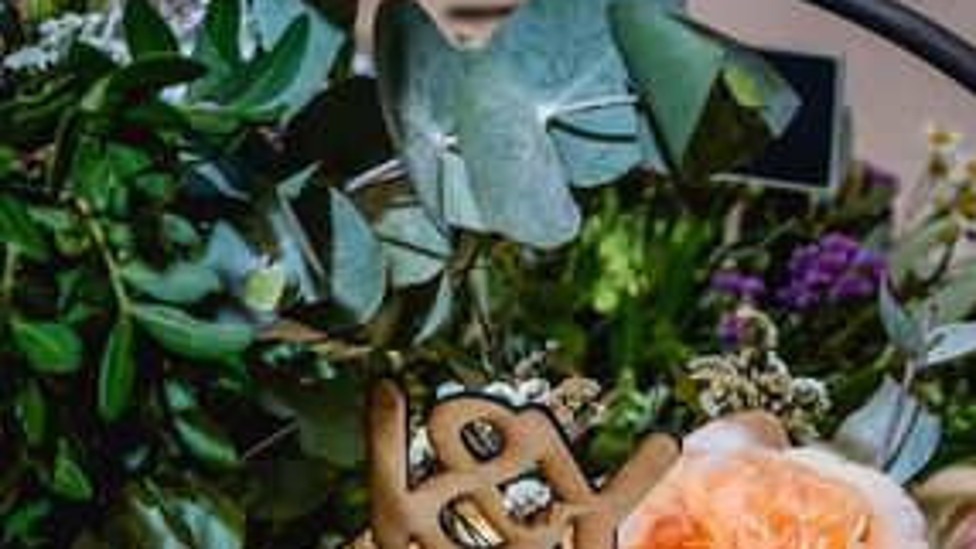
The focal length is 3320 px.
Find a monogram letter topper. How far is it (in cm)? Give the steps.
Position in the image: (482, 506)
Edge pixels: (370, 458), (615, 530)
Apparent size = √((615 − 370)² + (530 − 458)²) = 255 px
True size ≈ 6.4 cm
Distance = focal length × true size ÷ apparent size = 3320 × 6.4 ÷ 255 = 83.3 cm
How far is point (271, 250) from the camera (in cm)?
78.5
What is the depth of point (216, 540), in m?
0.81
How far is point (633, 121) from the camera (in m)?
0.82
